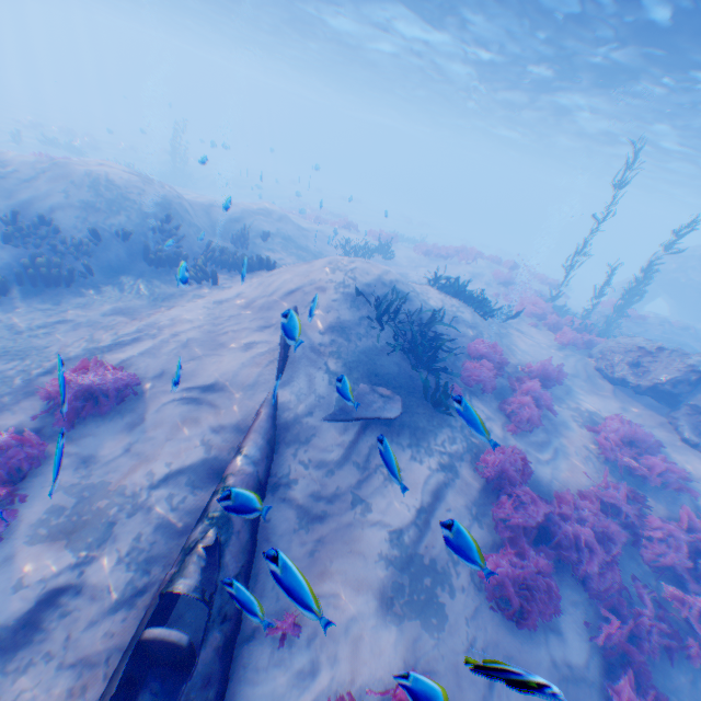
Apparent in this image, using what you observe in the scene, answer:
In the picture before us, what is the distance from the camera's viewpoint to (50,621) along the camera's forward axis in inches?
172

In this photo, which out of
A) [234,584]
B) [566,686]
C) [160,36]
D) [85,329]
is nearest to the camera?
[234,584]

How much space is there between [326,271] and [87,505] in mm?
7561

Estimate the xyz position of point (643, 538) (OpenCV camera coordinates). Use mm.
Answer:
(6462, 4143, 7730)

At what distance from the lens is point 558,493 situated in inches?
305

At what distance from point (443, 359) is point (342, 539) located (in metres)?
5.16

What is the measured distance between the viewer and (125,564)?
4.94 m

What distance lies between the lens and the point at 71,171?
11234 mm

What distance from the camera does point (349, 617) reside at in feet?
16.9

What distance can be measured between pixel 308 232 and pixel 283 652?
18221 millimetres

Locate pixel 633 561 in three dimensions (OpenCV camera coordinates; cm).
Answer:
(597, 445, 739)

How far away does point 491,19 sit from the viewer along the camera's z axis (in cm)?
1549

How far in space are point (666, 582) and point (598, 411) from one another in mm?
4701

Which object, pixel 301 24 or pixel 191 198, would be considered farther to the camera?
pixel 301 24

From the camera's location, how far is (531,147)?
141ft

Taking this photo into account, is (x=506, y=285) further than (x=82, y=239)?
Yes

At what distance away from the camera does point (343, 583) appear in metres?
5.42

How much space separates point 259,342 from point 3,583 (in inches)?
212

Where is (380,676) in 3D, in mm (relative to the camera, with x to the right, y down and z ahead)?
(413, 4467, 4805)

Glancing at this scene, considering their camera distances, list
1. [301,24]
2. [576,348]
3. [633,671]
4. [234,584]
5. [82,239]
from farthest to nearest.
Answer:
[301,24] > [576,348] > [82,239] > [633,671] > [234,584]

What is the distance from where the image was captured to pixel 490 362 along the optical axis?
35.2ft

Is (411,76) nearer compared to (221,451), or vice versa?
(221,451)

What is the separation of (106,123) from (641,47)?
5737 centimetres
